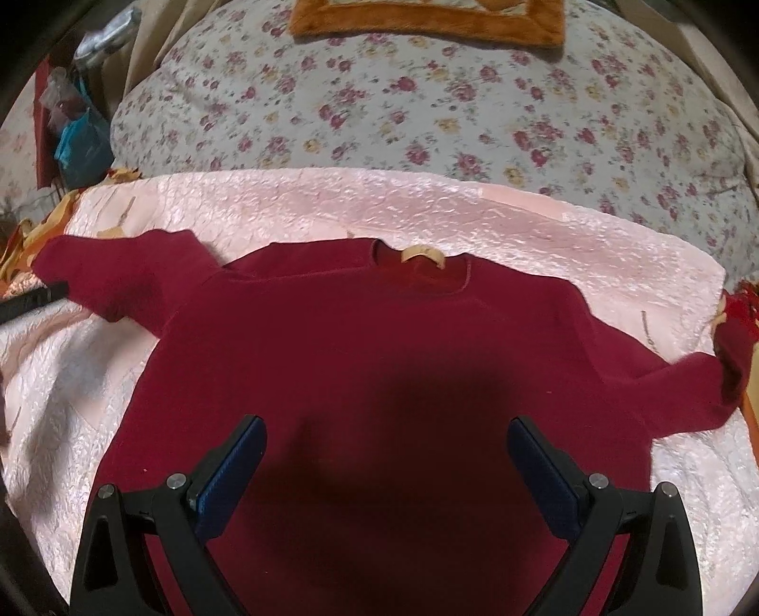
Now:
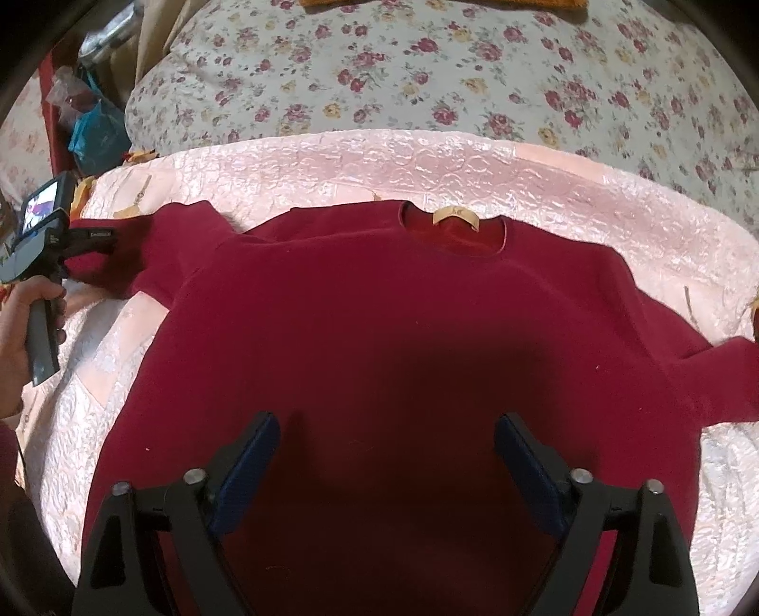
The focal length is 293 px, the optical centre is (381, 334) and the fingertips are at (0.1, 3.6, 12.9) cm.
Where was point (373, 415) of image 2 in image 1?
[350, 436]
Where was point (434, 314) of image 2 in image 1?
[402, 350]
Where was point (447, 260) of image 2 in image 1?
[413, 297]
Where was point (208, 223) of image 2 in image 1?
[192, 254]
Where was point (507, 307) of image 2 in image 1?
[466, 342]
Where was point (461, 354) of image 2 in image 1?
[426, 384]
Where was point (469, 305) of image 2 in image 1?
[433, 341]
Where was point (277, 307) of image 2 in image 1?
[262, 341]
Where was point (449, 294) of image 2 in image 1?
[415, 331]
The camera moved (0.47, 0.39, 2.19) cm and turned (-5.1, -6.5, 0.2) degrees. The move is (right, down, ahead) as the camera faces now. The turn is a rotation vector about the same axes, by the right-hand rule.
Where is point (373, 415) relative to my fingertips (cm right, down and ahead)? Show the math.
Match in image 1: (350, 436)
Lens distortion: too large to triangulate
Estimated depth ≈ 13.5 cm
Right of the camera ≈ -0.4 cm
Down from the camera ≈ 3.9 cm
Offset = (right, down, depth) - fingertips = (-0.4, 3.9, 13.5) - (0.1, 3.6, 12.9) = (-0.5, 0.3, 0.6) cm
Between the fingers? maybe
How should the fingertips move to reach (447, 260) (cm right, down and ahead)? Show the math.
Match in image 1: (413, 297)
Lens distortion: too large to triangulate
Estimated depth ≈ 19.0 cm
Right of the camera ≈ 4.4 cm
Down from the camera ≈ -5.0 cm
Offset = (right, down, depth) - fingertips = (4.4, -5.0, 19.0) - (0.1, 3.6, 12.9) = (4.3, -8.6, 6.1) cm
Between the fingers? no
